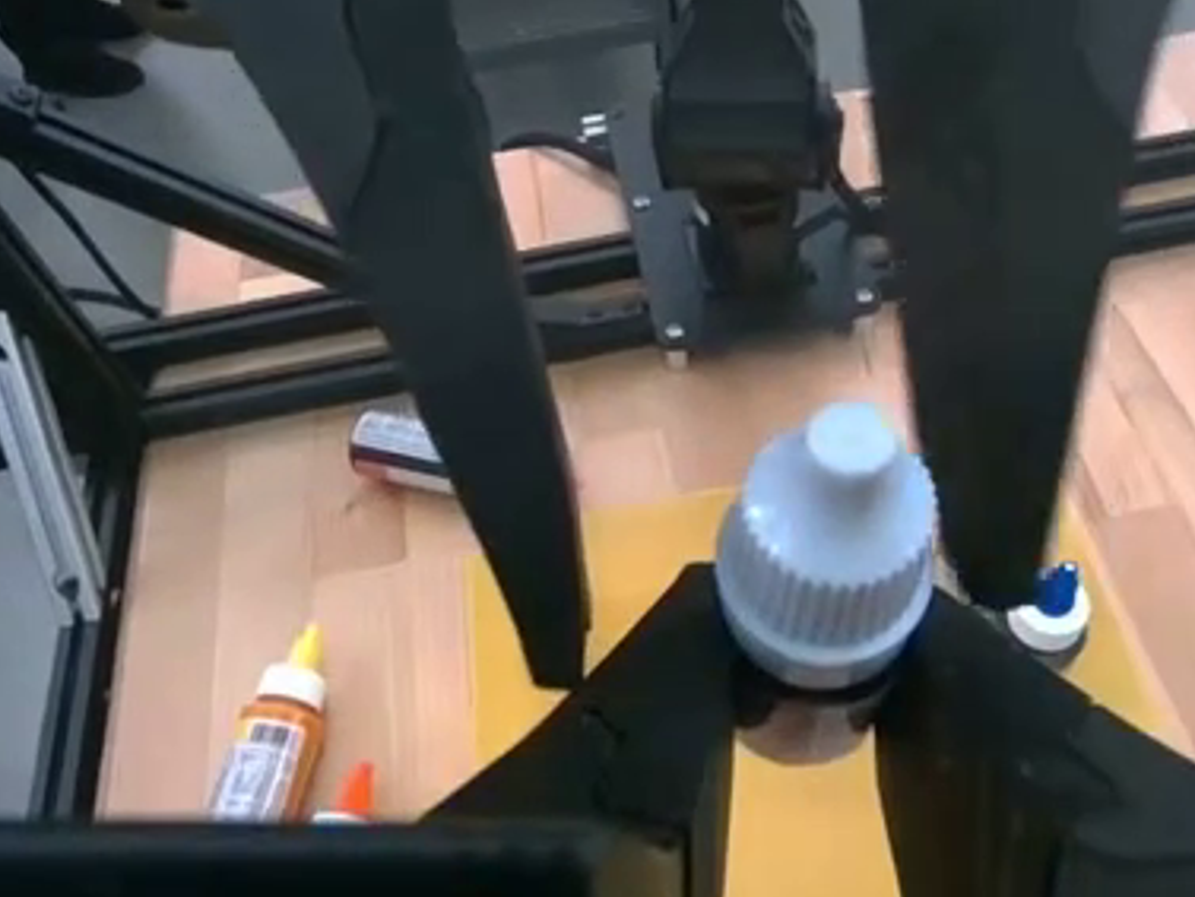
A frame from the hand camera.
To fit around the white cap located at [825, 530], the fingers should spread 1.7 centimetres.
The white cap located at [825, 530] has a depth from the camera of 7.6 centimetres.
The straight-line distance between the white cap located at [825, 530] and the small bottle located at [277, 746] is 41.2 centimetres.
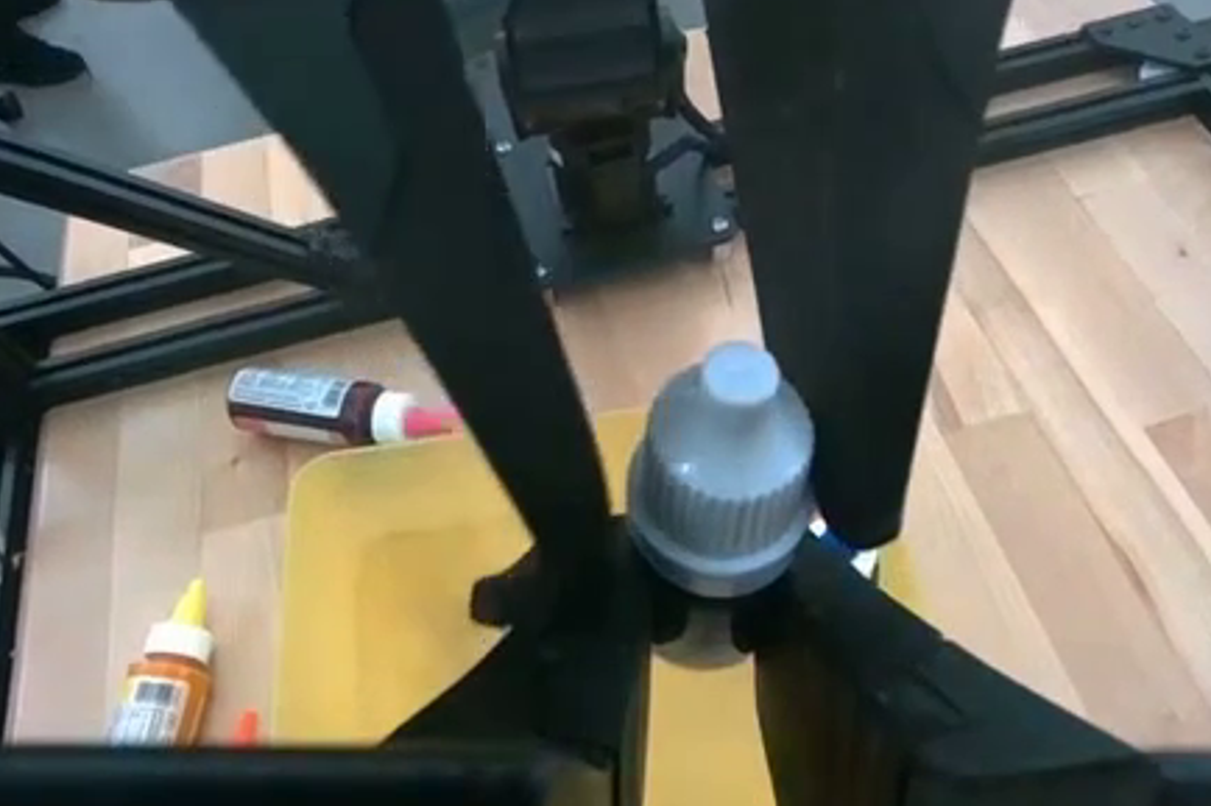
The white cap located at [721, 461] has a depth from the camera of 8.0 centimetres.
The straight-line distance between the white cap located at [721, 461] and the small bottle located at [157, 720] is 38.6 centimetres.
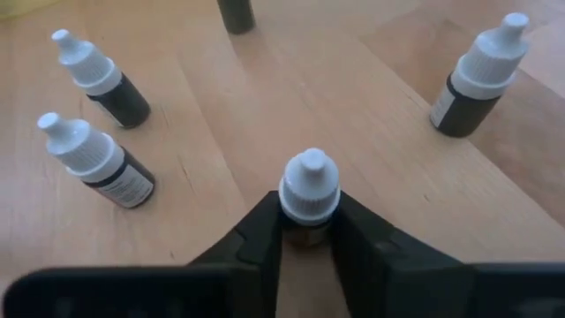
The cap located at [309, 185] has a depth from the camera of 7.6 centimetres.
The straight-line distance between the small bottle located at [99, 162] and the cap located at [309, 185] is 6.7 centimetres.
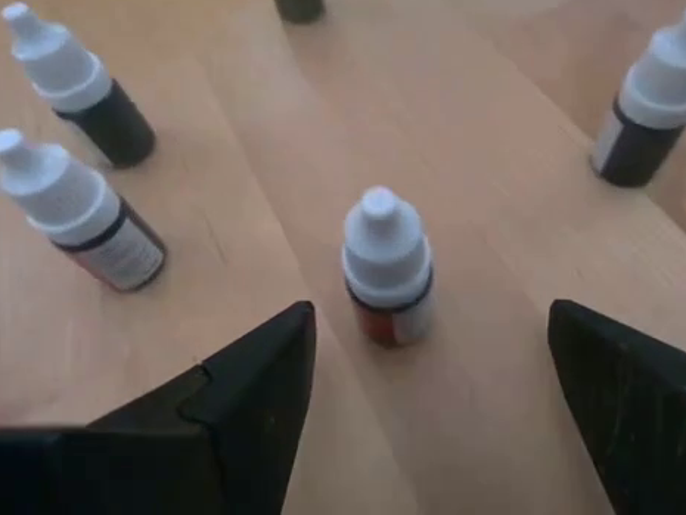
The small bottle located at [86, 219] has a depth from the camera of 10.3 centimetres.
The straight-line distance between the small bottle located at [86, 219] and the cap located at [387, 251] is 6.9 centimetres.
